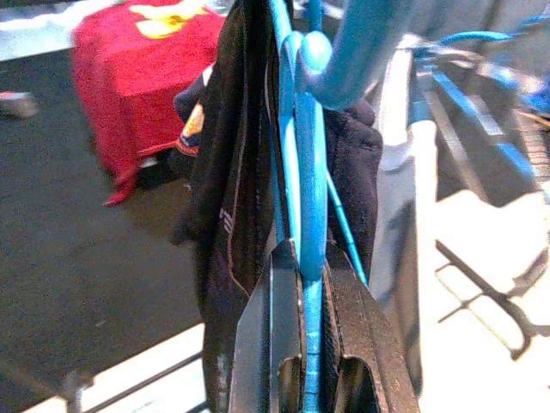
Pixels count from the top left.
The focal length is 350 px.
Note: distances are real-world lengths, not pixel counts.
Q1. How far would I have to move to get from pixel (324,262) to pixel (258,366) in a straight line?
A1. Roughly 1.1 in.

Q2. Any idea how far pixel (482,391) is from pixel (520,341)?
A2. ~7.3 in

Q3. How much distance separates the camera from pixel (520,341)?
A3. 34.9 in or so.

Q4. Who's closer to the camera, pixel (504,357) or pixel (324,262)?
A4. Pixel (324,262) is the nearer one.

